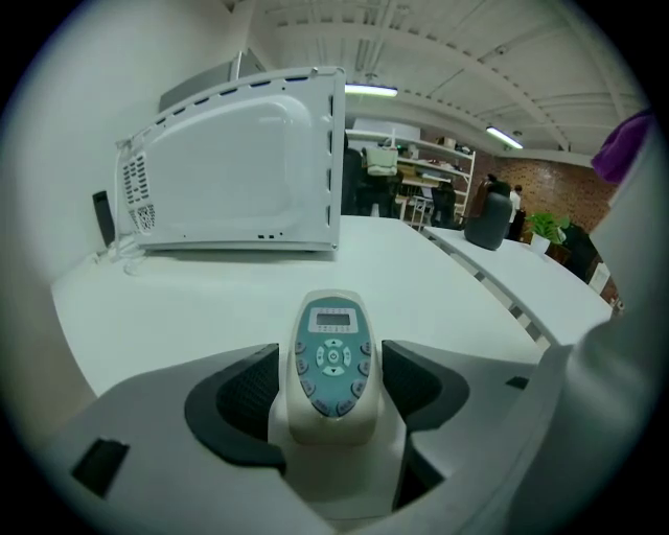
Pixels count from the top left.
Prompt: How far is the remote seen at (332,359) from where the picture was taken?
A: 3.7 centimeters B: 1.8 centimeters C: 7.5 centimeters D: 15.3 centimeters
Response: C

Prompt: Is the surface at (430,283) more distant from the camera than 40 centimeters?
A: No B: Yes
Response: A

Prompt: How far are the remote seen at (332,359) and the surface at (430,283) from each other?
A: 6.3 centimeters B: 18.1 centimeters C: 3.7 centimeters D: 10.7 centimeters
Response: B

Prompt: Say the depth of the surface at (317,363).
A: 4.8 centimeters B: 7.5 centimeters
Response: B

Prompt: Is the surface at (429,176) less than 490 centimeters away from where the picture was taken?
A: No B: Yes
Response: B

